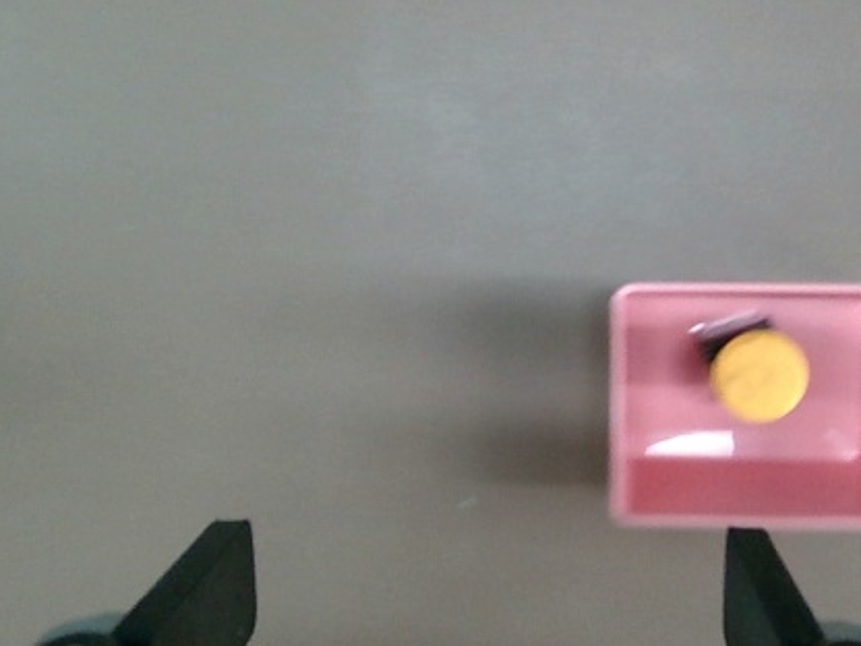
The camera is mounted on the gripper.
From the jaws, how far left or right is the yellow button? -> right 102 mm
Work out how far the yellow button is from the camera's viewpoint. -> 344 mm
